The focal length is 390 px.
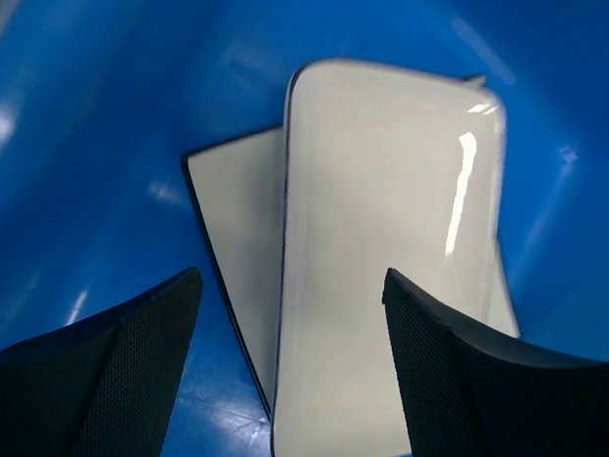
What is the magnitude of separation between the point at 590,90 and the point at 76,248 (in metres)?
0.360

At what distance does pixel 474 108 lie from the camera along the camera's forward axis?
0.235 meters

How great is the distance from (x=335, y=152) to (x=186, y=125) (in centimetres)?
8.8

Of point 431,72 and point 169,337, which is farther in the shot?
point 431,72

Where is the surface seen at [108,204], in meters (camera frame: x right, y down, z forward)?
(-0.109, -0.014, 0.212)

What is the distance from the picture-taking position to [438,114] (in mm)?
229

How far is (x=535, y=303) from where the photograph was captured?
0.312m

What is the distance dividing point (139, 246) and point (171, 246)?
0.018 m

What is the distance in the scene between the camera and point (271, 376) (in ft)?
0.845

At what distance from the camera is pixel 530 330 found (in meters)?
0.305

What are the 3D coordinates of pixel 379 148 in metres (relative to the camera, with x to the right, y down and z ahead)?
(0.043, -0.046, 0.220)

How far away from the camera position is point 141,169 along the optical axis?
21.7cm

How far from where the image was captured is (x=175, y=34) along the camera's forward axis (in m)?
0.200

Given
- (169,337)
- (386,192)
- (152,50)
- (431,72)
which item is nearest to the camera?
(169,337)

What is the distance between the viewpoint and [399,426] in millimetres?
251

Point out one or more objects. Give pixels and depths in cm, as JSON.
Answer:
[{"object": "blue plastic bin", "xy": [91, 140], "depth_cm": 19.6}, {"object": "glossy white rectangular tray", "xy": [394, 238], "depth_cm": 23.5}, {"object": "flat squarish plate", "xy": [238, 248], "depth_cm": 23.2}]

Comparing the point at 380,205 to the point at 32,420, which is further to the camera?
the point at 380,205

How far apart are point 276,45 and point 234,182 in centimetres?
8.7
